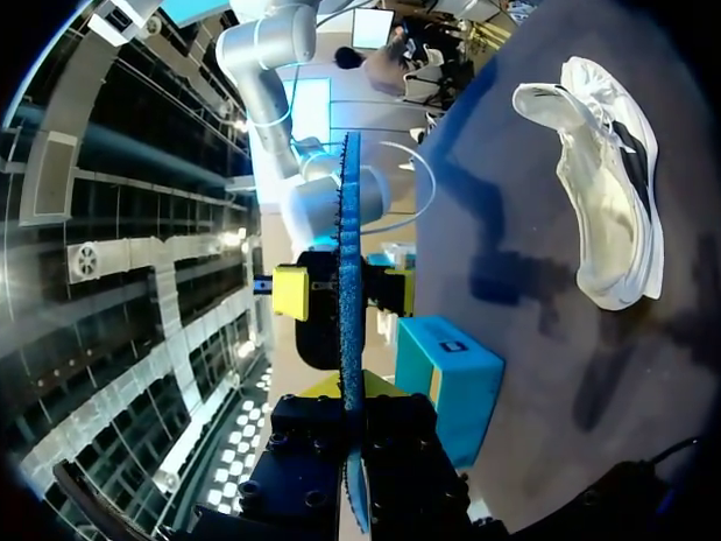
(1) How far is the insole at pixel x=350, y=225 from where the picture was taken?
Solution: The camera is 3 inches from the insole at pixel x=350, y=225.
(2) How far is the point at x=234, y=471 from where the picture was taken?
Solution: The camera is 138 inches from the point at x=234, y=471.
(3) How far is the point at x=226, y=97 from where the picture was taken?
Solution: The camera is 188 inches from the point at x=226, y=97.
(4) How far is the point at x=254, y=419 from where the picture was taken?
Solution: The camera is 190 inches from the point at x=254, y=419.
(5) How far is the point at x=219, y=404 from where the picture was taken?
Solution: The camera is 193 inches from the point at x=219, y=404.
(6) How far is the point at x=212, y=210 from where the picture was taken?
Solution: The camera is 209 inches from the point at x=212, y=210.
